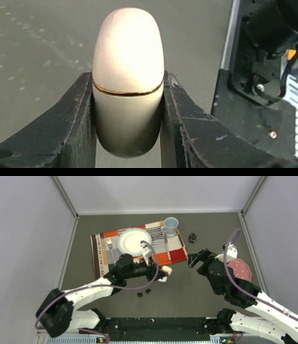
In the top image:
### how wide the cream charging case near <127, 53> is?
0.9 inches

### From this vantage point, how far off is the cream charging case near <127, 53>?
4.4 inches

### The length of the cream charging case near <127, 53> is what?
1.9 inches

